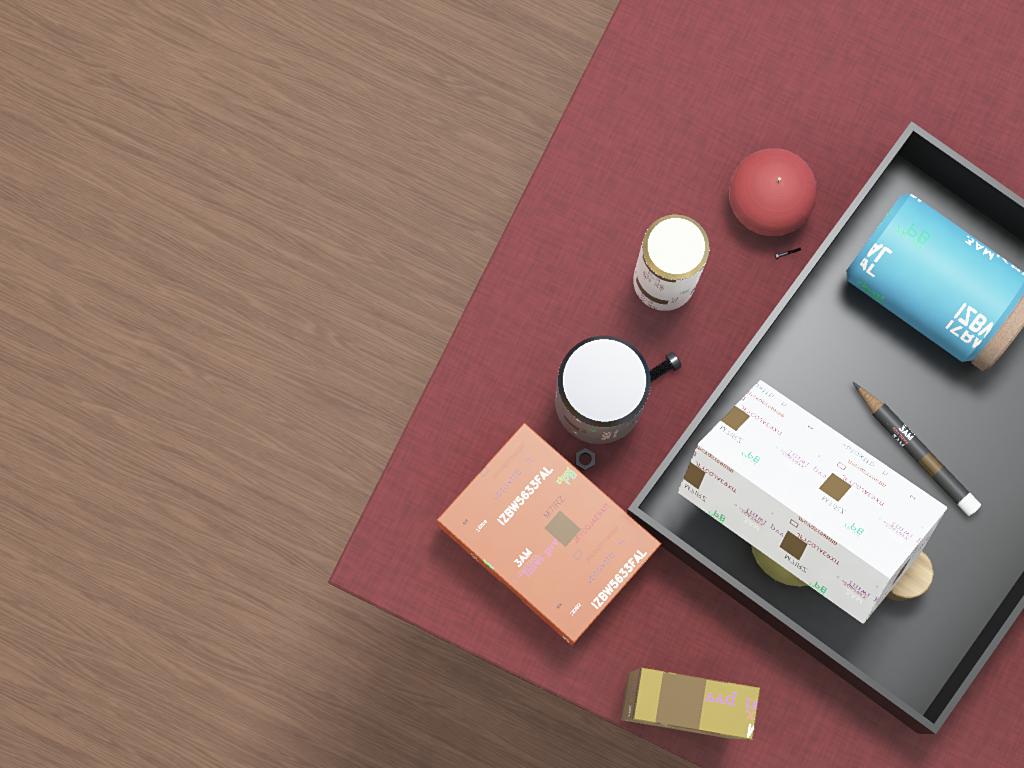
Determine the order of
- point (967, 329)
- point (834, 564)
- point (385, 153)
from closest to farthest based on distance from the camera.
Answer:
point (834, 564) → point (967, 329) → point (385, 153)

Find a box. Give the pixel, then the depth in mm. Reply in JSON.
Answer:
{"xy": [811, 500], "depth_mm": 1603}

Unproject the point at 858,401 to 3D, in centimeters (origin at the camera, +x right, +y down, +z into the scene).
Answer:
(29.2, 1.5, 177.1)

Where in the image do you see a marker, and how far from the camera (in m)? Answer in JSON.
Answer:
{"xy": [920, 453], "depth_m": 1.750}

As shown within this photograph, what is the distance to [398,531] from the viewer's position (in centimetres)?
175.6

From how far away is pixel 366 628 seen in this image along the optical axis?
96.91 inches

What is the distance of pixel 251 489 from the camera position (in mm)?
2488

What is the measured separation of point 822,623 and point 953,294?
292 millimetres

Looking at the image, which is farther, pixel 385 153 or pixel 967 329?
pixel 385 153

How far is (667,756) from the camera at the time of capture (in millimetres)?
2438

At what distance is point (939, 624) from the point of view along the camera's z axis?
1.741 metres

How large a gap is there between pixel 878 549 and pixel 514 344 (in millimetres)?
373

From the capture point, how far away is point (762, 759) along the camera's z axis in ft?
5.663

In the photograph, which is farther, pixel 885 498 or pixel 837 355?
pixel 837 355

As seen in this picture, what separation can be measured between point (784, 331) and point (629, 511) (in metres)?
0.220

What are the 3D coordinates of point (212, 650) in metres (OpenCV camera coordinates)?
(-0.351, 0.312, 2.457)

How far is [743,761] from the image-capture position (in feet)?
5.663

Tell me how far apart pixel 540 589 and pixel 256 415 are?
0.889m

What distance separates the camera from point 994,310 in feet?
5.557
